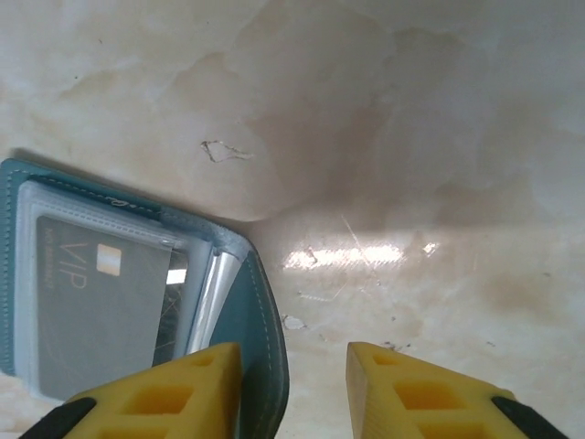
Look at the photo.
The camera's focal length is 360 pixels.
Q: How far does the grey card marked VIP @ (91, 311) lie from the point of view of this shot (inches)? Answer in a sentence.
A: The grey card marked VIP @ (91, 311) lies at roughly 5.7 in from the camera.
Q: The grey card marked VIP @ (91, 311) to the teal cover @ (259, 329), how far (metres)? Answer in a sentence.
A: Measured in 3D, the distance from the grey card marked VIP @ (91, 311) to the teal cover @ (259, 329) is 0.085 m.
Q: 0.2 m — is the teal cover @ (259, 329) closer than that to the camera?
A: Yes
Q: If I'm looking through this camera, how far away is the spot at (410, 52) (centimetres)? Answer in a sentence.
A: In camera coordinates, the spot at (410, 52) has a depth of 10.6 cm.
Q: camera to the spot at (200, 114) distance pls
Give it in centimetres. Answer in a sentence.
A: The z-distance from the camera to the spot at (200, 114) is 11.8 cm.
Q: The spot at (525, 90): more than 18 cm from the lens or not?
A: No
